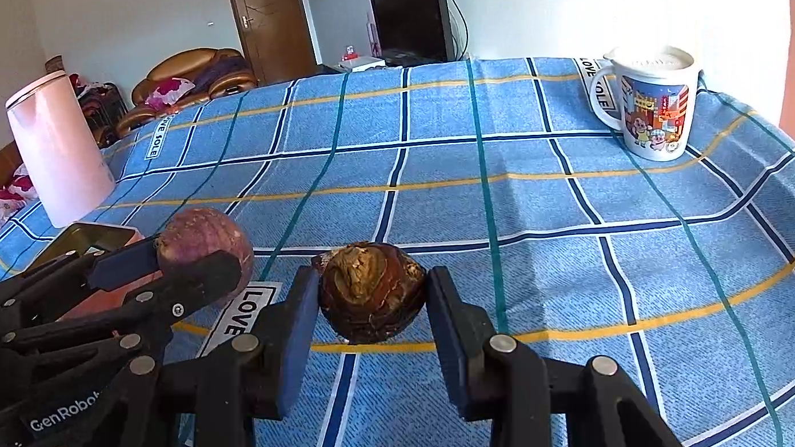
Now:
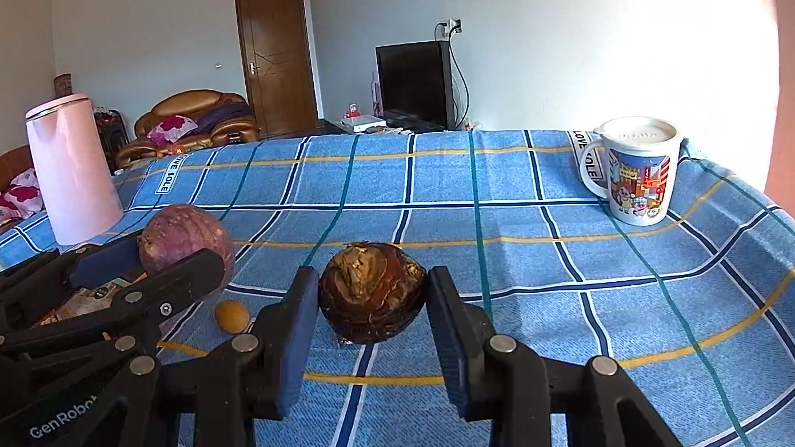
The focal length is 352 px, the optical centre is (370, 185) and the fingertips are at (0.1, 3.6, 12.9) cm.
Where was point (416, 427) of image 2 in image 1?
[416, 403]
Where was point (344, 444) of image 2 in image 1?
[337, 425]
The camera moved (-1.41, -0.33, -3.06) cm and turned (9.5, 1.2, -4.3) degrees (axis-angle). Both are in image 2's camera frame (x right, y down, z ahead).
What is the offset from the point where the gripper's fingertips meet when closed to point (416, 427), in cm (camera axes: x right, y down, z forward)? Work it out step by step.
Same point in image 1: (416, 403)
Lens distortion: too large to triangulate
Depth ≈ 15.1 cm
Right of the camera ≈ 2.4 cm
Down from the camera ≈ 12.6 cm
From the fingertips = (right, down, depth) - fingertips = (2.4, 12.6, 15.1) - (0.1, 3.6, 12.9) = (2.3, 9.0, 2.2) cm
Would closing now pinch that exact spot? no
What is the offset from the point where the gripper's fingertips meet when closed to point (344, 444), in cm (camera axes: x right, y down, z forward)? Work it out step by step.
Same point in image 1: (337, 425)
Lens distortion: too large to triangulate
Depth ≈ 14.6 cm
Right of the camera ≈ -1.3 cm
Down from the camera ≈ 13.4 cm
From the fingertips = (right, down, depth) - fingertips = (-1.3, 13.4, 14.6) - (0.1, 3.6, 12.9) = (-1.4, 9.8, 1.7) cm
Would closing now pinch that exact spot? no
